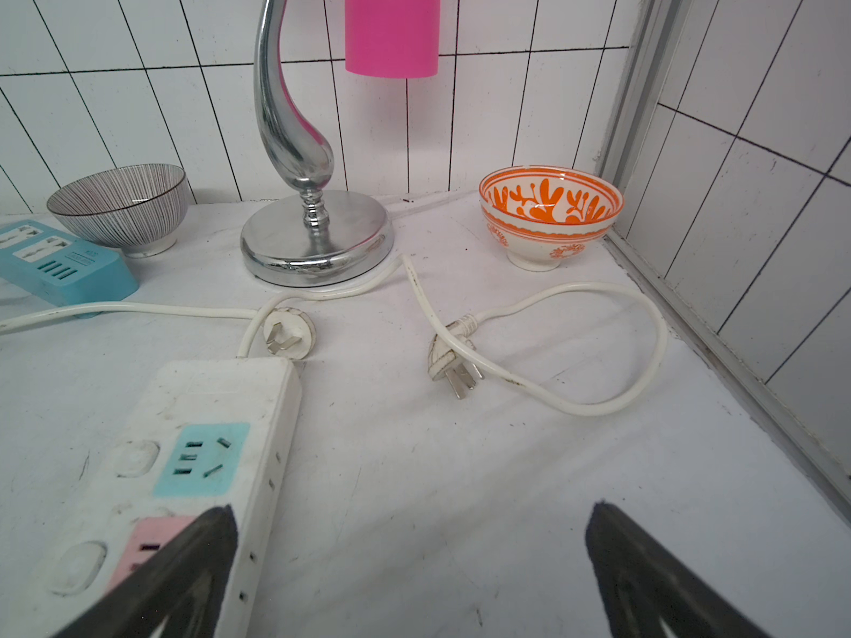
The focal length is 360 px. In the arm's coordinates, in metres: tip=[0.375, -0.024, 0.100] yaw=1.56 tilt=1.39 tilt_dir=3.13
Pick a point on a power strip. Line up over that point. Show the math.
Power strip: pixel (198, 452)
Going straight down, the gripper lands at: (410, 633)
Gap right in the picture ≈ -0.103 m
Gap up in the picture ≈ 0.058 m
Picture right, in the arm's axes = (cos(yaw), sin(yaw)) = (cos(1.56), sin(1.56)) = (0.011, 1.000)
Picture up, in the arm's axes = (-sin(yaw), cos(yaw)) = (-1.000, 0.011)
Move = gap right × picture right + gap up × picture up = -0.103 × (0.011, 1.000) + 0.058 × (-1.000, 0.011) = (-0.059, -0.102) m
Target = tip + move = (0.375, -0.024) + (-0.059, -0.102) = (0.316, -0.126) m
Length of the move = √((-0.059)² + (-0.102)²) = 0.118 m
Lined up already (within 0.02 m)? 0.118 ≥ 0.02, so no
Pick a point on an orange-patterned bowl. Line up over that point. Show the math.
Orange-patterned bowl: pixel (553, 209)
Going straight down, the gripper lands at: (410, 633)
Gap right in the picture ≈ 0.134 m
Gap up in the picture ≈ 0.285 m
Picture right, in the arm's axes = (cos(yaw), sin(yaw)) = (cos(1.56), sin(1.56)) = (0.011, 1.000)
Picture up, in the arm's axes = (-sin(yaw), cos(yaw)) = (-1.000, 0.011)
Move = gap right × picture right + gap up × picture up = 0.134 × (0.011, 1.000) + 0.285 × (-1.000, 0.011) = (-0.284, 0.137) m
Target = tip + move = (0.375, -0.024) + (-0.284, 0.137) = (0.091, 0.113) m
Length of the move = √((-0.284)² + 0.137²) = 0.315 m
Lined up already (within 0.02 m)? 0.315 ≥ 0.02, so no
